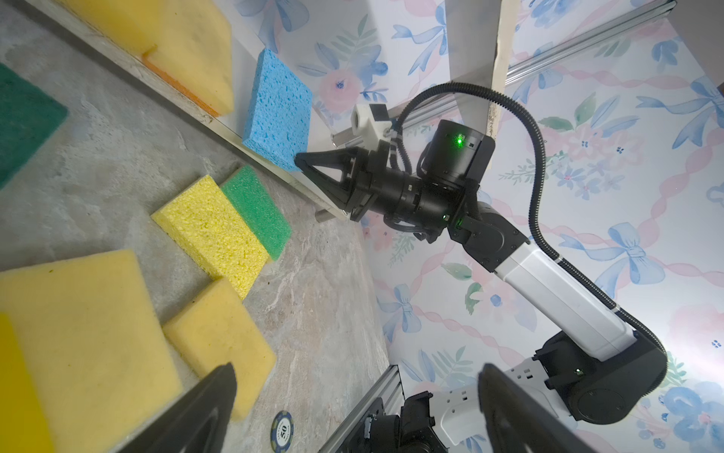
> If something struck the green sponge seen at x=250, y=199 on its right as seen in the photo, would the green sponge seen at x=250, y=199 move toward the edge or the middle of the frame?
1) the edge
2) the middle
1
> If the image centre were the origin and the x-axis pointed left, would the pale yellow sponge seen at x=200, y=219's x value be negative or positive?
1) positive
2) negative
1
